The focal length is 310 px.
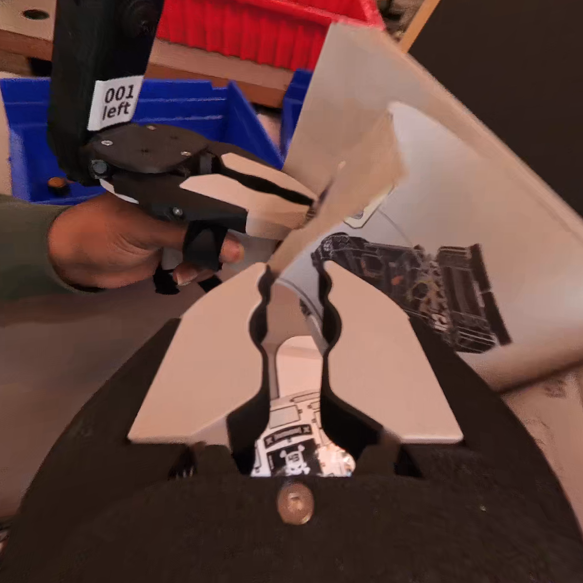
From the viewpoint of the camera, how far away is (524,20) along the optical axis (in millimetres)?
117

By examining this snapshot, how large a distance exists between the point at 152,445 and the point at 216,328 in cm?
3.5

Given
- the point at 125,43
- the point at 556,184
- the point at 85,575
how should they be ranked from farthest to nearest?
1. the point at 125,43
2. the point at 556,184
3. the point at 85,575

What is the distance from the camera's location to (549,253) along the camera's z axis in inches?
3.97

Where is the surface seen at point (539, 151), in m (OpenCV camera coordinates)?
(0.094, -0.053, 0.115)

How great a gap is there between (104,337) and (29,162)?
265 millimetres

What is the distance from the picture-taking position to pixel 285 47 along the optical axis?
1.847 feet

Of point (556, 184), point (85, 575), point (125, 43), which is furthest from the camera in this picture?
point (125, 43)

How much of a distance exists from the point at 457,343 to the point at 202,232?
0.456 ft

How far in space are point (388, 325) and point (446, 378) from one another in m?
0.022

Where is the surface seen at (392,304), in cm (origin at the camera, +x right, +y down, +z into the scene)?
(3.3, 0.4, 10.0)

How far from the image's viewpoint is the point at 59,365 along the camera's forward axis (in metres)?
0.309

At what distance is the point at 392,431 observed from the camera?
6.4 centimetres

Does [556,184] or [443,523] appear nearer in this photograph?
[443,523]

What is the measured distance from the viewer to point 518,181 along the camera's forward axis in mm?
105

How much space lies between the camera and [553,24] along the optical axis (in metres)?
0.110

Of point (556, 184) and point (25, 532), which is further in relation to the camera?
point (556, 184)

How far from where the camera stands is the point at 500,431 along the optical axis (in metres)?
0.064

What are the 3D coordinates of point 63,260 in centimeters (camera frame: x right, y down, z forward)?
(-15.5, -2.2, 21.3)

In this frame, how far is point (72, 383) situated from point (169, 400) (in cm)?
30.1

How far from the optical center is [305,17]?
20.18 inches

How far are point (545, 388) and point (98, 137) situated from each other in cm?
24.7
